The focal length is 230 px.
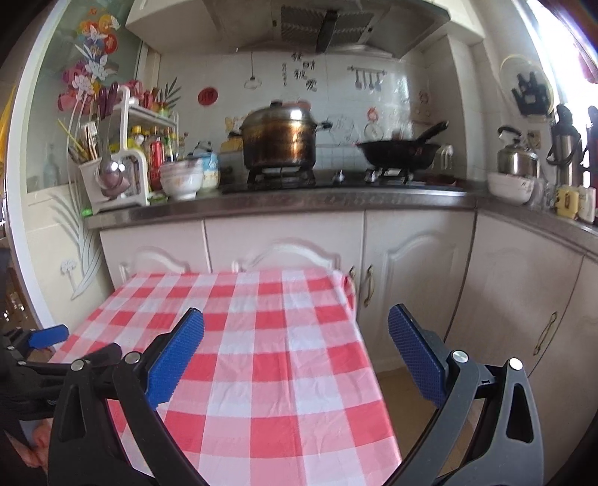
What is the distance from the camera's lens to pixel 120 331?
33.0 centimetres

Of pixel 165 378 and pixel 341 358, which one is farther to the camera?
pixel 341 358

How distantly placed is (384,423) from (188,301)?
1.413 feet

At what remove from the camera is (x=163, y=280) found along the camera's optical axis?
53.8cm

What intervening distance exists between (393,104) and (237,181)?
0.87m

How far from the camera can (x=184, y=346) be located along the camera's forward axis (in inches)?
3.52

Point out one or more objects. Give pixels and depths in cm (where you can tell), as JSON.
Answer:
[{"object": "steel counter", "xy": [299, 202], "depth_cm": 52.1}, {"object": "utensil rack", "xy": [136, 153], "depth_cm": 47.1}, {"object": "kettle", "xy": [518, 157]}, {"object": "large pot", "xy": [280, 138], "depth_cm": 64.2}, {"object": "black wok", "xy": [400, 151], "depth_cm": 64.0}]

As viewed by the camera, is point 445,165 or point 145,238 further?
point 445,165

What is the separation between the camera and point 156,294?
47.4cm

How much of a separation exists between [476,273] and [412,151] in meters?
0.45

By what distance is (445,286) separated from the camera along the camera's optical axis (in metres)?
0.65

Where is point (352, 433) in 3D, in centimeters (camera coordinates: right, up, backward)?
(6.2, -20.7, -18.1)

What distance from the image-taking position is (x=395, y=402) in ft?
2.12

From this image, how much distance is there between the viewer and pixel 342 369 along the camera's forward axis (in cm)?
27.6

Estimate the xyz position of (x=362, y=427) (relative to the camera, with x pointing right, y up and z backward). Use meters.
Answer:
(0.075, -0.205, -0.186)

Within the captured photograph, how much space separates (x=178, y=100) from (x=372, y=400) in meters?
1.30

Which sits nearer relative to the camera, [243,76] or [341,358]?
[341,358]

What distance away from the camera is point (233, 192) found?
1.780 feet
